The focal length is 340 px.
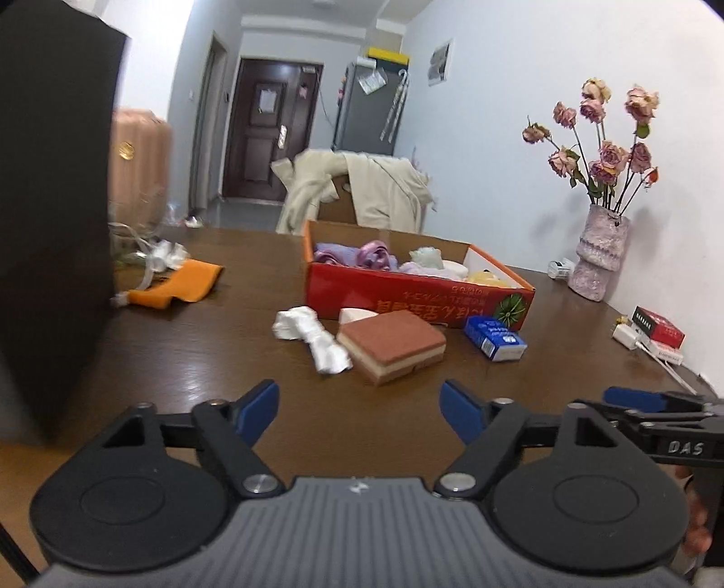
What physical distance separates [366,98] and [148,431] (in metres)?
3.188

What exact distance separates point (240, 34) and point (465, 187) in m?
3.994

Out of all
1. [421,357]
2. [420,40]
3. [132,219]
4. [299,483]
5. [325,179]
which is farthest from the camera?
[420,40]

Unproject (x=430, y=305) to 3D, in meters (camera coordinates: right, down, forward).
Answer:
(0.088, 0.004, 0.423)

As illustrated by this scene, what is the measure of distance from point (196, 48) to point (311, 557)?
340.3cm

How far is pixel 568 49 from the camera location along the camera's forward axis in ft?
2.572

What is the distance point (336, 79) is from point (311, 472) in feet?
15.912

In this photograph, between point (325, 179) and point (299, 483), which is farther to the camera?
point (325, 179)

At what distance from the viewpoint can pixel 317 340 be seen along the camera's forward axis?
12.66 inches

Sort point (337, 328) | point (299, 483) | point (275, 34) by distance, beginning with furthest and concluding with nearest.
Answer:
point (275, 34), point (337, 328), point (299, 483)

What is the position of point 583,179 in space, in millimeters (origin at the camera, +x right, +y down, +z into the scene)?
(560, -308, 679)

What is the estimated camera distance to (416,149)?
91.94 inches

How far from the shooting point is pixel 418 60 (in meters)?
2.351

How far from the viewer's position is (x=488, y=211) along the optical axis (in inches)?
55.69

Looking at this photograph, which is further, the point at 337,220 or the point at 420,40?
the point at 420,40

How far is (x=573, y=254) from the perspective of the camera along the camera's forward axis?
0.897 meters

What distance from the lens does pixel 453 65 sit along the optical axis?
172.2 centimetres

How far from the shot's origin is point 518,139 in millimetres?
1164

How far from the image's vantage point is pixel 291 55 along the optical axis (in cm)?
361.4

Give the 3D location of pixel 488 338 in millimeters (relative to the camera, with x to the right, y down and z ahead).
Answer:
(156, 45, 392)

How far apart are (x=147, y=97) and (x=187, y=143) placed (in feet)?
2.607

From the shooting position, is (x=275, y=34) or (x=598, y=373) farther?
(x=275, y=34)

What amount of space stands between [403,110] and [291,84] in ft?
7.067
